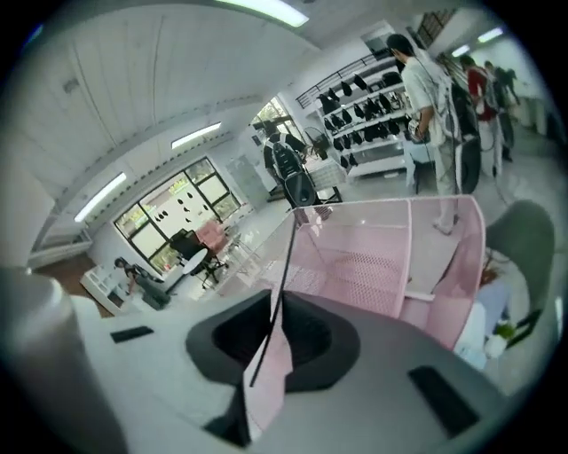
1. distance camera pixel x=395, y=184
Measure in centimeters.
176.5 cm
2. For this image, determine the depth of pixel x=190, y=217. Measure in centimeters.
384.5 cm
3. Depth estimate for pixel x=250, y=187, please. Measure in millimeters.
4246 mm
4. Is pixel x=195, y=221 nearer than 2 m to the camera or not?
no
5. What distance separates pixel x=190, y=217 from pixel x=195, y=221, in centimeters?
20.5 cm
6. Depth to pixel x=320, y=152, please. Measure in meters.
2.188 m
